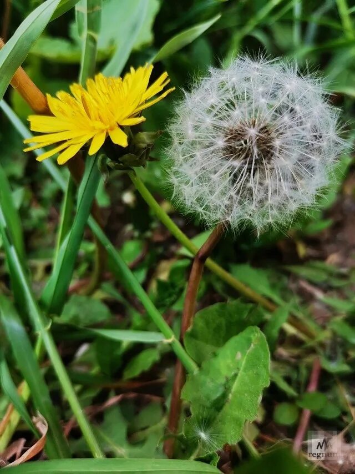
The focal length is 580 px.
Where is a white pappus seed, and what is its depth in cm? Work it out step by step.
Position in the image: (252, 144)
Edge pixels: (181, 204), (322, 84)
Apparent size = sqrt((322 - 181)^2 + (204 - 84)^2) = 185 px
Real size: about 4.5 cm
Distance = focal length * real size / apparent size = 580 * 4.5 / 185 = 14.1 cm
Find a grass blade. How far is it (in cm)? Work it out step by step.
Position in the image: (71, 242)
Edge pixels: (50, 312), (95, 157)
Apparent size = sqrt((95 - 50)^2 + (312 - 157)^2) = 161 px
Real size: about 4.2 cm
Distance = focal length * real size / apparent size = 580 * 4.2 / 161 = 15.1 cm
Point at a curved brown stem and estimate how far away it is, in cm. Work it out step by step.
Position in the image: (185, 325)
Edge pixels: (165, 453), (218, 223)
Apparent size = sqrt((218 - 165)^2 + (453 - 223)^2) = 236 px
Real size: about 6.2 cm
Distance = focal length * real size / apparent size = 580 * 6.2 / 236 = 15.2 cm
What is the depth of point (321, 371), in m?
0.176
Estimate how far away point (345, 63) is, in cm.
19.9
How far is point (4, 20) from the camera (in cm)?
20.0
